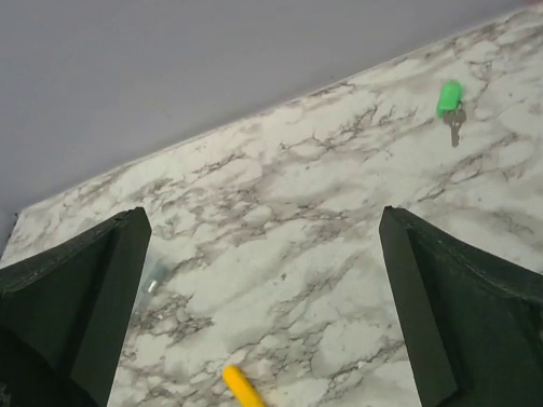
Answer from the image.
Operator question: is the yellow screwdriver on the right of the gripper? No
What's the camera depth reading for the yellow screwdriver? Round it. 42 centimetres
